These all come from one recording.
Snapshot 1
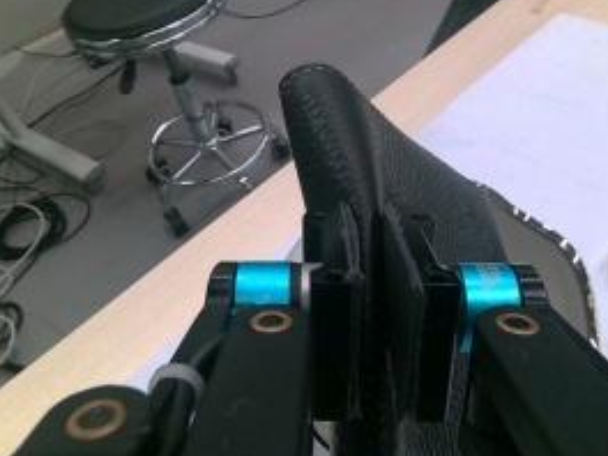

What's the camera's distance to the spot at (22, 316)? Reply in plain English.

The camera is 1.18 metres from the spot at (22, 316).

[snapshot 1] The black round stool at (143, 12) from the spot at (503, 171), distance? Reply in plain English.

It comes to 0.79 metres.

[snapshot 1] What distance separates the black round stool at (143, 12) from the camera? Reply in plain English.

The depth is 0.92 metres.

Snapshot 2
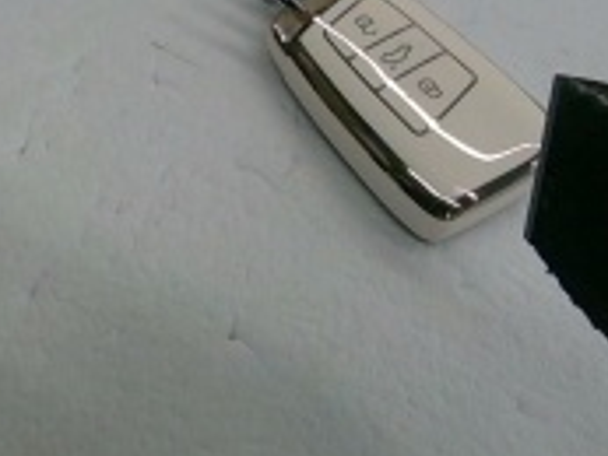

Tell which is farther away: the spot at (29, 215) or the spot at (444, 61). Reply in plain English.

I think the spot at (444, 61).

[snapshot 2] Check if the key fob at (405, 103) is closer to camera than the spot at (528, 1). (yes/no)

Yes

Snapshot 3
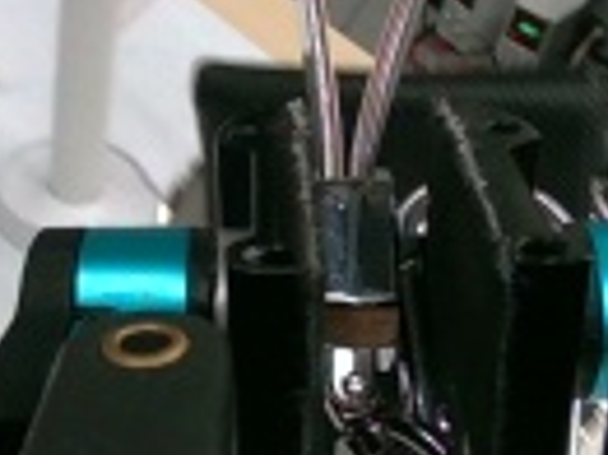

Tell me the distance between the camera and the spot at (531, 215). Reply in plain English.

Looks like 0.09 metres.

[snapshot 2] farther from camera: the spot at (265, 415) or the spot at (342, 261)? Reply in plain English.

The spot at (342, 261), by depth.

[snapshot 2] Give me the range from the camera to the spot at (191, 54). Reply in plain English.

Roughly 0.18 metres from the viewpoint.

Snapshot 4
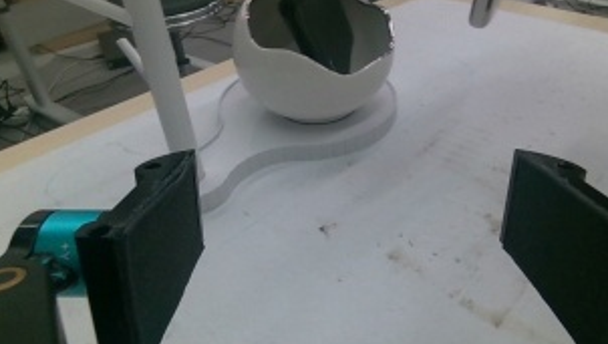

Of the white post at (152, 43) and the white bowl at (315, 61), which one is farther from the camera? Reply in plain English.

The farther one is the white bowl.

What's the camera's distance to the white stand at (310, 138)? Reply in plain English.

Roughly 0.37 metres from the viewpoint.

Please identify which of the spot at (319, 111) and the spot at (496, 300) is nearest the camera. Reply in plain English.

Pretty sure it's the spot at (496, 300).

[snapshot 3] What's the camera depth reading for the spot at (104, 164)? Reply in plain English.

Approximately 0.38 metres.

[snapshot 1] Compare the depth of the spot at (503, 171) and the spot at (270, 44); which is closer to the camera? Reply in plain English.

It's the spot at (503, 171).

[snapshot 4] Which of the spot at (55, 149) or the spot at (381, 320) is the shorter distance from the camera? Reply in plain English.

The spot at (381, 320), it seems.

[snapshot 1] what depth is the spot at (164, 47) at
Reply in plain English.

The spot at (164, 47) sits about 0.93 metres away.

